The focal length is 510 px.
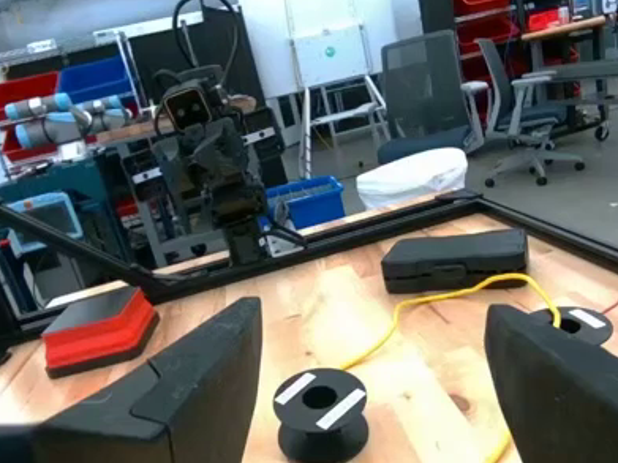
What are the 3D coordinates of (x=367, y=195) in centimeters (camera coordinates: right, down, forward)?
(22.0, -13.5, 190.7)

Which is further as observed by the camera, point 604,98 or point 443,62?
point 604,98

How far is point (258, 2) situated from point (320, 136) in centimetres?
131.8

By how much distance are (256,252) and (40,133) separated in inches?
82.01

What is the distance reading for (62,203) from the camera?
90.69 inches

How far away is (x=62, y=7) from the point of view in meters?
4.843

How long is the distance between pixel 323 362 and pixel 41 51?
3.960 metres

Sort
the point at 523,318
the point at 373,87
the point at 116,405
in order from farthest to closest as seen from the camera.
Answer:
the point at 373,87
the point at 523,318
the point at 116,405

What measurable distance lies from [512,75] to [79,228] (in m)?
3.278

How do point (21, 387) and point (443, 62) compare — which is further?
point (443, 62)

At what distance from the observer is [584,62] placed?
11.406 ft

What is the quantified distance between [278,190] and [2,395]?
1.853 meters

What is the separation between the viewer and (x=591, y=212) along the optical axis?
267.9cm

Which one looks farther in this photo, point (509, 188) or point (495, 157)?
point (495, 157)

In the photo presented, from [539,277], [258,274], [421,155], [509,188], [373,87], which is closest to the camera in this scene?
[539,277]

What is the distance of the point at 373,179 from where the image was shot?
1904 mm

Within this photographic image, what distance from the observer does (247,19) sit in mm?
4549

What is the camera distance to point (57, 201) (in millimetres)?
2300

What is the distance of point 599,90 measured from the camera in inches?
145.68

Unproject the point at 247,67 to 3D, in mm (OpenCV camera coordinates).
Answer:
(-544, -1465, 4601)

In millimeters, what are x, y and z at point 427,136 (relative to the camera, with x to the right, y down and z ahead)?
(699, -556, 2987)

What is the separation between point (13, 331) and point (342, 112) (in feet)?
14.231

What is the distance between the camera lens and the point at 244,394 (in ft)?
0.297
